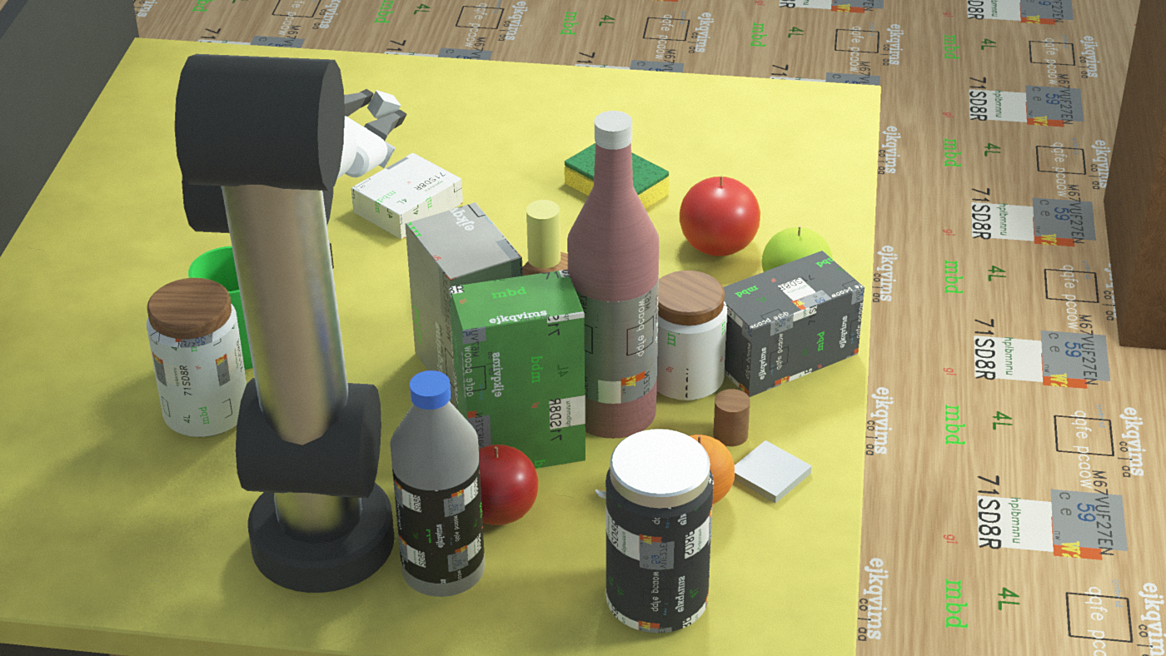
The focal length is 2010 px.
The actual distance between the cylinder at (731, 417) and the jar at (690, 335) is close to 0.08 m.
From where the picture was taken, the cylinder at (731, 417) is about 1.72 m away.
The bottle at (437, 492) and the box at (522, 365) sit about 0.16 m from each other.
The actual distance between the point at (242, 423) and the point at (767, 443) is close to 0.46 m.
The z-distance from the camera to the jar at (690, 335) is 1.73 m.
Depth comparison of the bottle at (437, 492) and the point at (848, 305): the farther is the point at (848, 305).
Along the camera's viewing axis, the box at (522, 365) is 1.64 m out.
